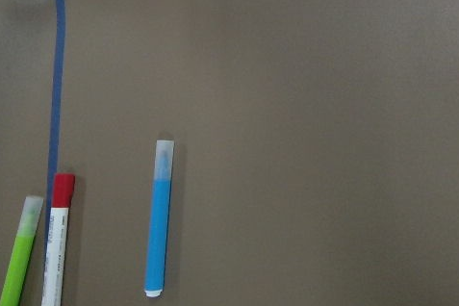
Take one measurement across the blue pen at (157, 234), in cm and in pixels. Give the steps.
Real size ≈ 13.3 cm
Edges: (153, 298), (165, 140)
Size in the image = sqrt((165 - 153)^2 + (298 - 140)^2) = 158 px
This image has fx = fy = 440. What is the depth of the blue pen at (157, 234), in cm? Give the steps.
Distance from the camera = focal length * real size / size in the image = 440 * 13.3 / 158 = 37.0 cm
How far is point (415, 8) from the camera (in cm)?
37.6
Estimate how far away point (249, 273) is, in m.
0.372
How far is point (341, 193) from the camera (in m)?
0.366
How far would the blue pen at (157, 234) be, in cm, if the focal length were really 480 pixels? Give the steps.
Distance from the camera = focal length * real size / size in the image = 480 * 13.3 / 158 = 40.4 cm
